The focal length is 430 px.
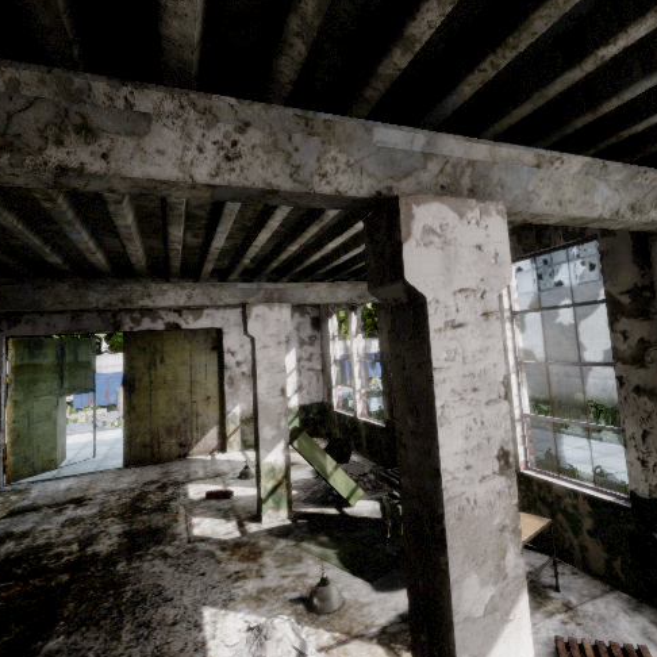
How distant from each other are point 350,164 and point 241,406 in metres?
12.5

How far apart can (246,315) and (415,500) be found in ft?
19.4

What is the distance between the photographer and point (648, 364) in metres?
4.40

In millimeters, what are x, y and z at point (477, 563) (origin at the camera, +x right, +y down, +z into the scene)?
(886, 1360, 2562)

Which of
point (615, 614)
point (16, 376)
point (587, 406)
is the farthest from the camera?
point (587, 406)

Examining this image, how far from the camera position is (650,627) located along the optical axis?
431 cm

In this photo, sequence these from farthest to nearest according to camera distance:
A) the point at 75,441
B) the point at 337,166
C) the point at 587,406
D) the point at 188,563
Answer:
the point at 75,441 > the point at 587,406 > the point at 188,563 > the point at 337,166

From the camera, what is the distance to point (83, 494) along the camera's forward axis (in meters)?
11.1

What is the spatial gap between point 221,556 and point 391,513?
285 centimetres

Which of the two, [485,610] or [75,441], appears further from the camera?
[75,441]

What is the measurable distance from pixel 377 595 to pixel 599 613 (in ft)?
8.08

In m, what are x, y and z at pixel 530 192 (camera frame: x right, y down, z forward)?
(1.50, -1.01, 3.00)

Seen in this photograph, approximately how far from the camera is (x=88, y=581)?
6.70 meters

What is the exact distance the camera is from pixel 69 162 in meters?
2.11

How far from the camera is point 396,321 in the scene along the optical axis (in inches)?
116

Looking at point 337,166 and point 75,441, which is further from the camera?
point 75,441

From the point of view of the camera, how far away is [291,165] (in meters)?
2.42

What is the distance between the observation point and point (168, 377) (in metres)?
13.9

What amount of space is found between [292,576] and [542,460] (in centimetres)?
633

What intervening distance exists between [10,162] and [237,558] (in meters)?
6.36

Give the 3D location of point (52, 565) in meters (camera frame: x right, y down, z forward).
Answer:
(-4.17, 3.58, 7.36)

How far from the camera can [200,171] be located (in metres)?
2.29

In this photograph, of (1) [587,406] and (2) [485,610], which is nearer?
(2) [485,610]
